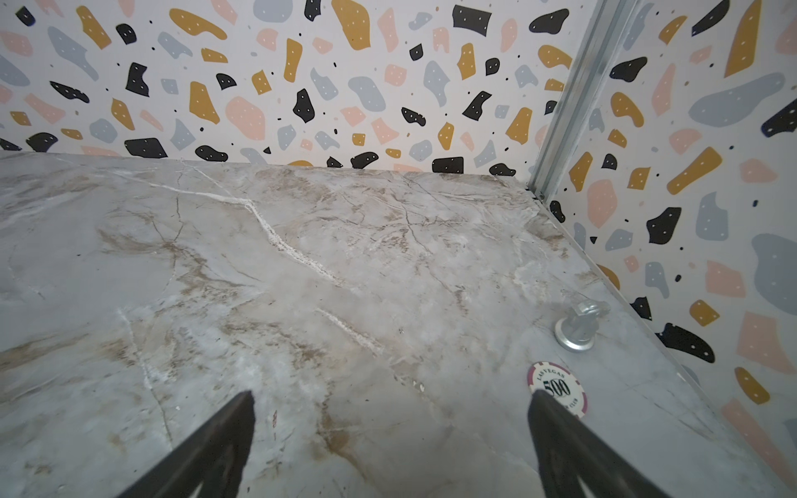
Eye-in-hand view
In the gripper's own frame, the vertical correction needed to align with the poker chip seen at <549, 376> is 88 millimeters down.
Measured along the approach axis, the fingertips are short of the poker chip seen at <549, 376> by 86 millimeters.
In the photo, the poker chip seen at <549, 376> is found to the right of the gripper.
